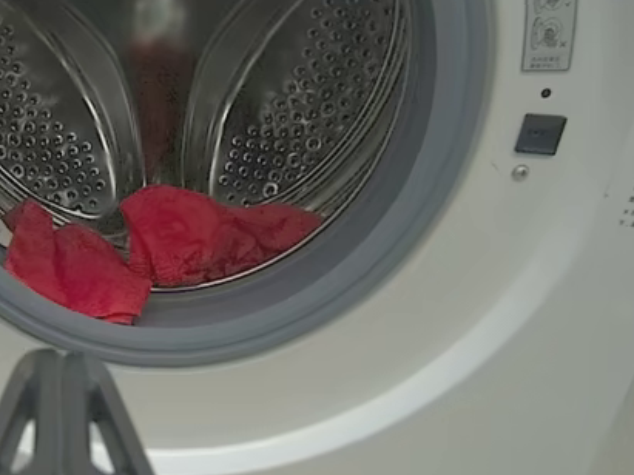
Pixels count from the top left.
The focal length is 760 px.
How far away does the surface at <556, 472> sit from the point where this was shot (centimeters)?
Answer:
54.3 centimeters.
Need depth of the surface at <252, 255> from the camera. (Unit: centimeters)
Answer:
50.3 centimeters.
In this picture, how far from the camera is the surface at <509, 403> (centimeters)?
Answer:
50.8 centimeters.
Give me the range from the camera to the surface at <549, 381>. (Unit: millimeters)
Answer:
507 millimeters.
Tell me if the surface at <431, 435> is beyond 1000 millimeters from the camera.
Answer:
No.
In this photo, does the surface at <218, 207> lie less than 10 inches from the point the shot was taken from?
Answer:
No.
